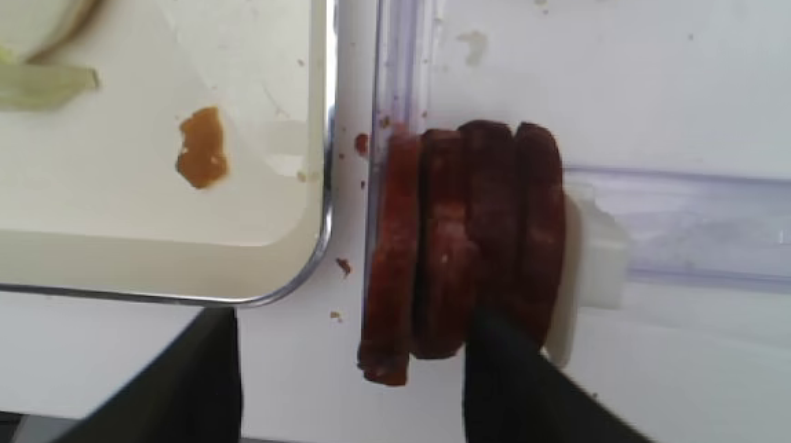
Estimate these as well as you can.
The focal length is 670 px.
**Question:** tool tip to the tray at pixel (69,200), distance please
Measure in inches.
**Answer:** Approximately 5.4 in.

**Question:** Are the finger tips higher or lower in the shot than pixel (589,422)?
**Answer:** Higher.

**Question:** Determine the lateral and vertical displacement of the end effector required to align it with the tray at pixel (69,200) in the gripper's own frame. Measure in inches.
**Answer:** Left: 3.6 in, then down: 0.8 in.

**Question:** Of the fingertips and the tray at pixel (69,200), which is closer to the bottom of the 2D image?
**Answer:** The fingertips.

